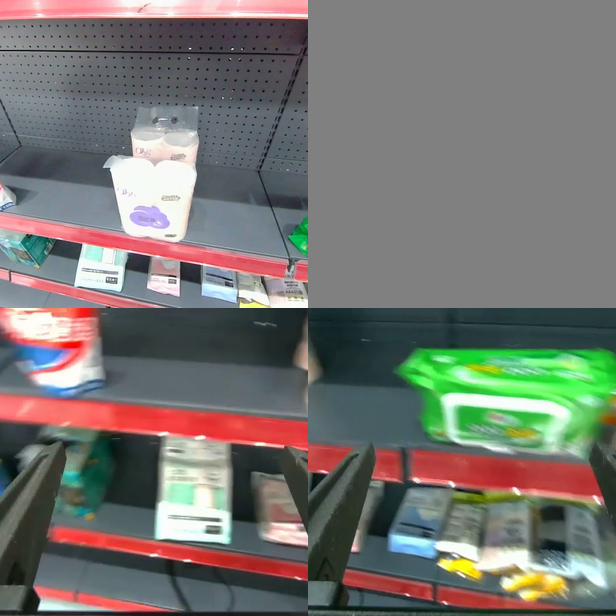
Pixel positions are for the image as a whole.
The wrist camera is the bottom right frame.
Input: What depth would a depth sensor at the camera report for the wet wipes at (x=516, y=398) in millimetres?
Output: 263 mm.
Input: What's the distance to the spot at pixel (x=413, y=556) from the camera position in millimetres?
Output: 685 mm.
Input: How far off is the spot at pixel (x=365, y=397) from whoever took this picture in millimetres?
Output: 442 mm.
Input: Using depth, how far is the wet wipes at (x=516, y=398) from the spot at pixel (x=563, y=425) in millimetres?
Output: 54 mm.
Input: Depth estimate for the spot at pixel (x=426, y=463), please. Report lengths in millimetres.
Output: 343 mm.
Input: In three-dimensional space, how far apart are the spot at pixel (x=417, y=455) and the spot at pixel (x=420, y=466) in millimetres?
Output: 15 mm.
